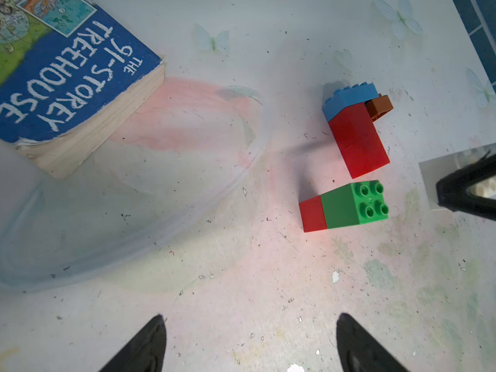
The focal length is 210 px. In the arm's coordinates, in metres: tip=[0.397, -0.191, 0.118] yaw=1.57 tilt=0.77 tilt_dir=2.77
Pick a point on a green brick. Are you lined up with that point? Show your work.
Green brick: pixel (353, 204)
Spot straight below the gripper: (212, 284)
Offset right in the picture ≈ 0.098 m
Offset up in the picture ≈ 0.061 m
Picture right, in the arm's axes = (cos(yaw), sin(yaw)) = (cos(1.57), sin(1.57)) = (0.001, 1.000)
Picture up, in the arm's axes = (-sin(yaw), cos(yaw)) = (-1.000, 0.001)
Move = offset right × picture right + offset up × picture up = 0.098 × (0.001, 1.000) + 0.061 × (-1.000, 0.001) = (-0.061, 0.098) m
Goal = tip + move = (0.397, -0.191) + (-0.061, 0.098) = (0.336, -0.093) m
Length of the move = √((-0.061)² + 0.098²) = 0.115 m
Lined up (within 0.02 m)? 0.115 ≥ 0.02, so no
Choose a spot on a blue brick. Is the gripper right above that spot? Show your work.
Blue brick: pixel (347, 97)
Spot straight below the gripper: (212, 284)
Offset right in the picture ≈ 0.148 m
Offset up in the picture ≈ 0.195 m
Picture right, in the arm's axes = (cos(yaw), sin(yaw)) = (cos(1.57), sin(1.57)) = (0.001, 1.000)
Picture up, in the arm's axes = (-sin(yaw), cos(yaw)) = (-1.000, 0.001)
Move = offset right × picture right + offset up × picture up = 0.148 × (0.001, 1.000) + 0.195 × (-1.000, 0.001) = (-0.195, 0.148) m
Goal = tip + move = (0.397, -0.191) + (-0.195, 0.148) = (0.202, -0.043) m
Length of the move = √((-0.195)² + 0.148²) = 0.245 m
Lined up (within 0.02 m)? 0.245 ≥ 0.02, so no
